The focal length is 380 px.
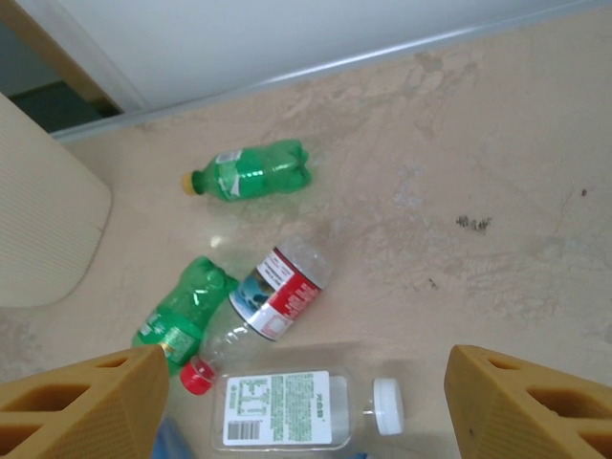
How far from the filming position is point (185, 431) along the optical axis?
1.189ft

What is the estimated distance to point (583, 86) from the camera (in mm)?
399

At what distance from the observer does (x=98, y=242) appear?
529 mm

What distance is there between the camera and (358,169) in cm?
44.5

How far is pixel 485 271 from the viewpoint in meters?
0.34

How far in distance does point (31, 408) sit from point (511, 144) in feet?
1.44

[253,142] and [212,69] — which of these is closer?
[253,142]

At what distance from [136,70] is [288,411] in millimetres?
648

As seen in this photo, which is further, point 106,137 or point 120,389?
point 106,137

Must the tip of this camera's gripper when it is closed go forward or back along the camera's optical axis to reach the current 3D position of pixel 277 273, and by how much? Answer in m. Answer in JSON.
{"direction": "forward", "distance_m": 0.240}

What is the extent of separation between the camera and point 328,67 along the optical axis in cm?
55.9

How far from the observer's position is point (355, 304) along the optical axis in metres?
0.37

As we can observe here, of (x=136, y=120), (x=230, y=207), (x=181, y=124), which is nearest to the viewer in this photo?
(x=230, y=207)

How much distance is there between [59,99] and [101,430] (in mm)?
3155

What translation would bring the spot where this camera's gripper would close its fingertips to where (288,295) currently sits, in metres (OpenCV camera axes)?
(-0.014, 0.026, 0.239)

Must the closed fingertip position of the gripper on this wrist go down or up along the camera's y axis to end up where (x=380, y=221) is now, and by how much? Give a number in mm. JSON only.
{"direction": "up", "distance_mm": 40}

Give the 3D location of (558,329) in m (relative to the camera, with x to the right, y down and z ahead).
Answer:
(0.207, 0.083, 0.303)

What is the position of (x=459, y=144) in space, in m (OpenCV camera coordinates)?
(0.173, -0.091, 0.416)

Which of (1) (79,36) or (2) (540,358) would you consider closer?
(2) (540,358)

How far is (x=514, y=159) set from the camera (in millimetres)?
386

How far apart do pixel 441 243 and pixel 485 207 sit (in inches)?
2.24

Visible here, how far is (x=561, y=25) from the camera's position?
0.45m

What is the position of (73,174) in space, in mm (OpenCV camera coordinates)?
(-309, -71, 501)

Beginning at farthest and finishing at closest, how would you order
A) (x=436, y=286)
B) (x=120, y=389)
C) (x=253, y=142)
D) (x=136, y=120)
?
(x=136, y=120) → (x=253, y=142) → (x=436, y=286) → (x=120, y=389)

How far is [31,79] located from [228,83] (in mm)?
2656

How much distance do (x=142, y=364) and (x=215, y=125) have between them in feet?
1.75

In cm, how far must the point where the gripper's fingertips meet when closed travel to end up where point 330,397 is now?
22.7
